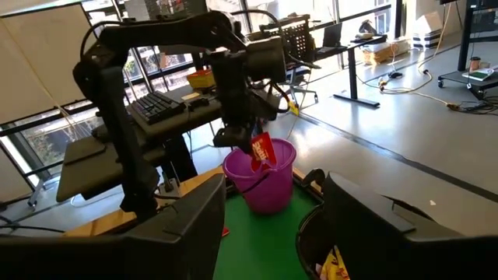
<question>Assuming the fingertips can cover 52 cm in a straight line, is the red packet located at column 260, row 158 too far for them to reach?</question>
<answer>no</answer>
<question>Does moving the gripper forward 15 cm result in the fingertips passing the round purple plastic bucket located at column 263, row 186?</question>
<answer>no</answer>
